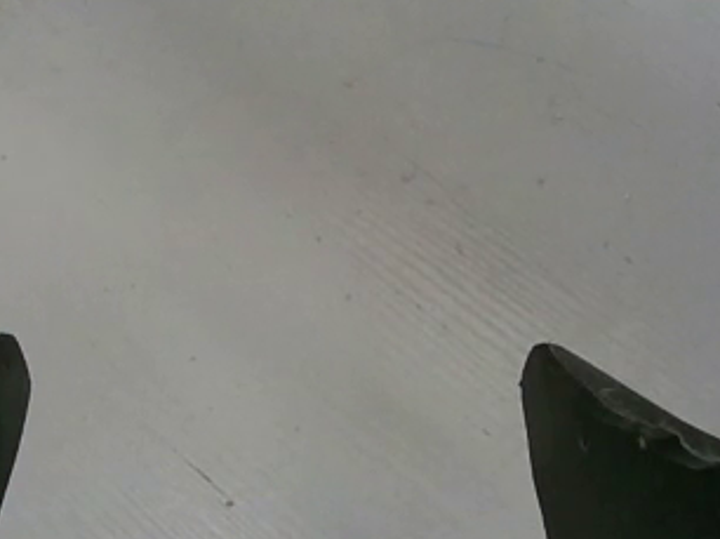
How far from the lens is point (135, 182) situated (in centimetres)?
33.8

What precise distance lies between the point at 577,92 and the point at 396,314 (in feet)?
0.34

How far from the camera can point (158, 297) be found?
1.093 feet

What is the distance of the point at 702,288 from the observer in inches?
12.85

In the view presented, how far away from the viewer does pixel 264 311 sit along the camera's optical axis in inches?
13.04

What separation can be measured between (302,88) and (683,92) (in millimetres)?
137

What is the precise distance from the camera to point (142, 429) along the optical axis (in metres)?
0.33

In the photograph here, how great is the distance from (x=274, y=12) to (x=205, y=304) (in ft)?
0.37

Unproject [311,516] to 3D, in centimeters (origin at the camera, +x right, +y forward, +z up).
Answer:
(-1.7, 32.3, -8.6)

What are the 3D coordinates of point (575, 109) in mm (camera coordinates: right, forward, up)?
(77, 335, 58)

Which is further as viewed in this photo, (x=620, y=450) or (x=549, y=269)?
(x=549, y=269)

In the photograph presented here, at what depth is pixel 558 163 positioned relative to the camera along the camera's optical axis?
1.092 feet

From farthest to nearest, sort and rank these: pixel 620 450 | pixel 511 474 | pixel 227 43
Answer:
pixel 227 43
pixel 511 474
pixel 620 450

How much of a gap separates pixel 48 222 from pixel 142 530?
11.8cm

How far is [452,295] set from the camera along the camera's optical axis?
0.33 metres

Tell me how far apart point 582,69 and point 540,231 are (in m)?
0.06

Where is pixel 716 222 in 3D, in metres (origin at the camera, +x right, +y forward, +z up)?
(0.125, 0.329, 0.017)

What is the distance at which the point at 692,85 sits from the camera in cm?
33.4

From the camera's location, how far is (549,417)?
0.452 ft

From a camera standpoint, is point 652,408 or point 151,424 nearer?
point 652,408

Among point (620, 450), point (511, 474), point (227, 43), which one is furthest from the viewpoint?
point (227, 43)

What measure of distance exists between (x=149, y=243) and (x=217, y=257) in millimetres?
26
